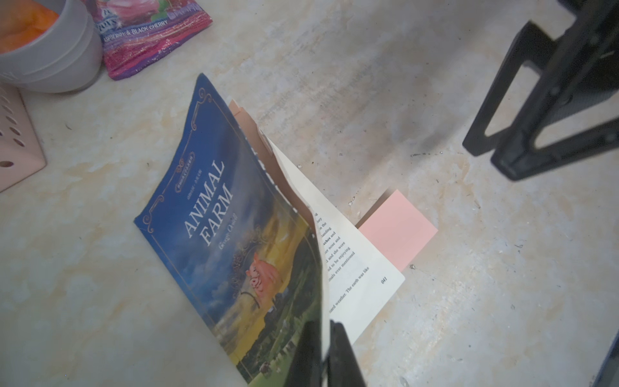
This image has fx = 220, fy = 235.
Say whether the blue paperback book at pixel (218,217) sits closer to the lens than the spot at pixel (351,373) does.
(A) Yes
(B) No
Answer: (B)
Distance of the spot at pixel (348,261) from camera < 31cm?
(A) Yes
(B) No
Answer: (A)
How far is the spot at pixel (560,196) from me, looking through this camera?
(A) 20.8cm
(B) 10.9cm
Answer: (A)
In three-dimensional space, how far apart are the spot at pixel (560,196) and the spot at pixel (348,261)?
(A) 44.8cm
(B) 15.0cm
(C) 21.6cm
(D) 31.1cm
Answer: (C)
